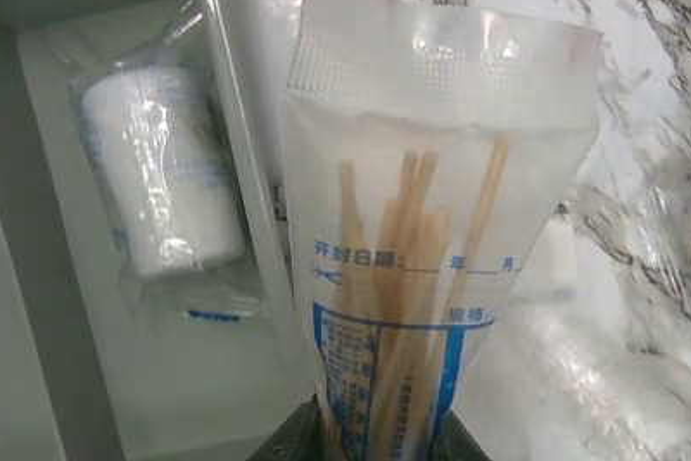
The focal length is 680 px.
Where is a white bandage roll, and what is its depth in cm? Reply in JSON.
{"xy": [149, 135], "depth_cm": 17.8}
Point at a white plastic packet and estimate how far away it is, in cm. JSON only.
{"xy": [441, 125], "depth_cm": 10.8}
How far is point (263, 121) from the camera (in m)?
0.209
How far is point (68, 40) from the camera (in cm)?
20.4
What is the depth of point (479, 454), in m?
0.110
